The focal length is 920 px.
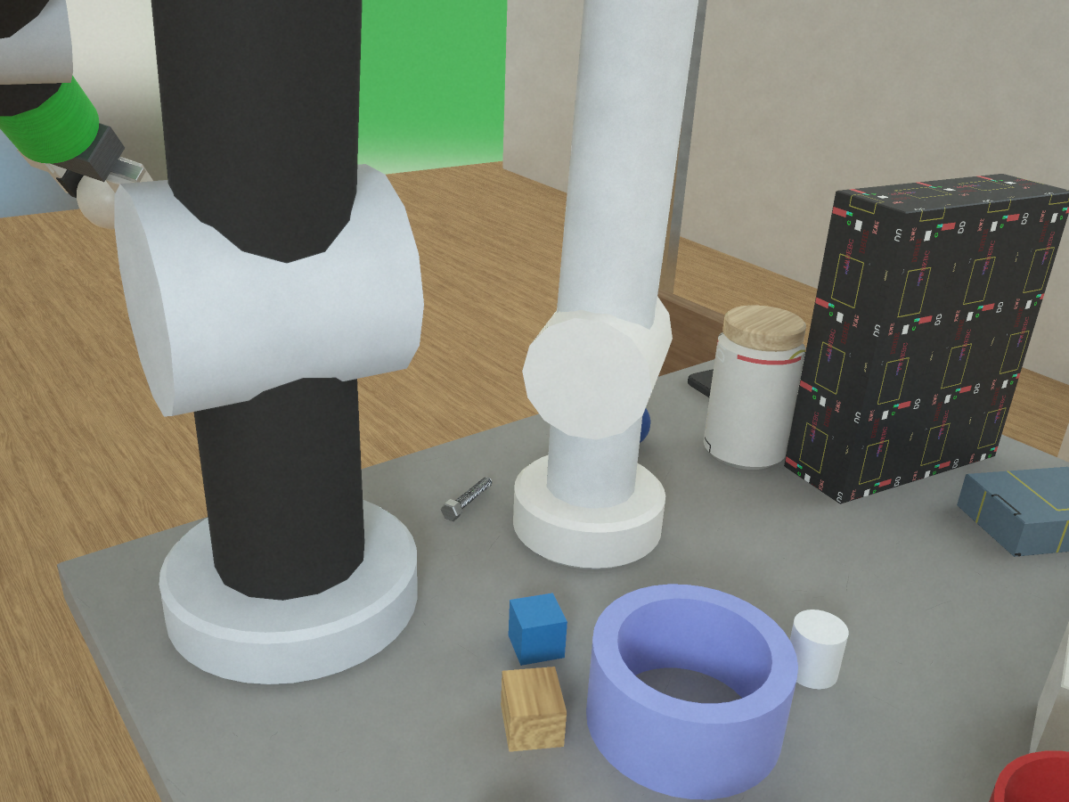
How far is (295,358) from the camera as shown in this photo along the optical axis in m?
0.429

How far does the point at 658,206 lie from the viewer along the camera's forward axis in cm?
51.2

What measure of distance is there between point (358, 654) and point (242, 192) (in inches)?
9.83

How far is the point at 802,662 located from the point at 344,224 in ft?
1.084

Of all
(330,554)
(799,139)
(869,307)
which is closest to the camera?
(330,554)

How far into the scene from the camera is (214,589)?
50.2 cm

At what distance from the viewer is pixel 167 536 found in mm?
603

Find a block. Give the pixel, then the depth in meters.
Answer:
(533,708), 0.449 meters

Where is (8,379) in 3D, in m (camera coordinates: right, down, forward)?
(-1.601, -0.066, 2.811)

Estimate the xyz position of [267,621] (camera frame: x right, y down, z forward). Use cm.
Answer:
(-13.9, 11.5, 48.0)

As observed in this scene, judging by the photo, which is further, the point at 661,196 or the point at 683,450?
the point at 683,450

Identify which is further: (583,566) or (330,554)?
(583,566)

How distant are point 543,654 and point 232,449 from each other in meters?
0.200

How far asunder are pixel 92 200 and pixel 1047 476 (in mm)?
810

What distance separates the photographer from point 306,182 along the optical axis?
397 millimetres

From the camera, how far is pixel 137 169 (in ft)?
2.529

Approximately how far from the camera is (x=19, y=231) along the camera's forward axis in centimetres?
415.3

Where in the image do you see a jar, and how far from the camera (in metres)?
(754, 386), 0.677 metres

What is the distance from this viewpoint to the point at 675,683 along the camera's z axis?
502 millimetres
